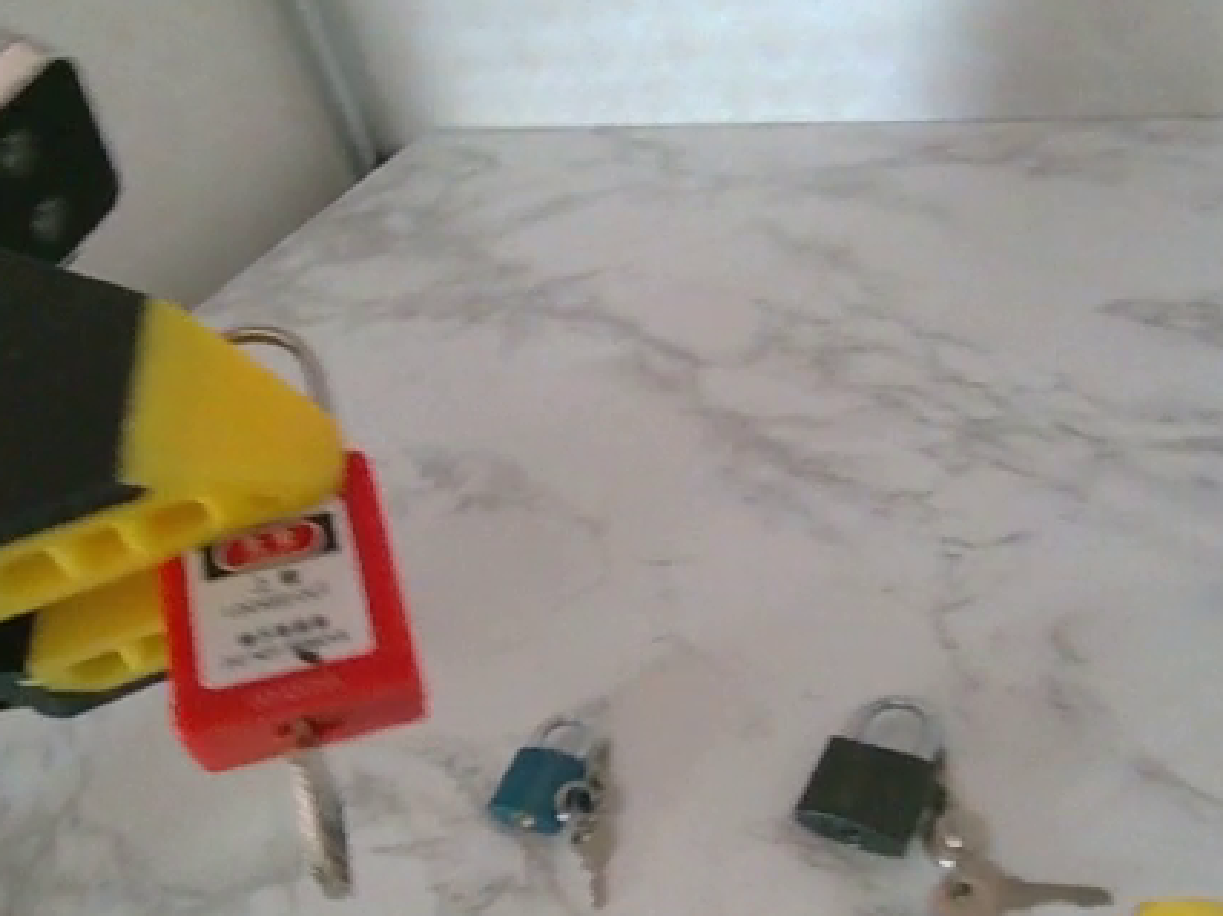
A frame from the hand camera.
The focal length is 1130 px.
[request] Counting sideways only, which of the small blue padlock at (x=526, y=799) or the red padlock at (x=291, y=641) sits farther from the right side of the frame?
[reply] The red padlock.
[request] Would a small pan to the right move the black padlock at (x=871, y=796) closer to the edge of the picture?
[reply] No.
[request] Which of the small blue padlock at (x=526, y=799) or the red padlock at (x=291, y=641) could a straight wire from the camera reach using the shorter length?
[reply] The red padlock.
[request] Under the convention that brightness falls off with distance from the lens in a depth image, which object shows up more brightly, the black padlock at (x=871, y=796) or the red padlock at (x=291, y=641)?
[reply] The red padlock.
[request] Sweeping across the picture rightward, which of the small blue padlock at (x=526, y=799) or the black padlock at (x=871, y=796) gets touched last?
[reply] The black padlock.
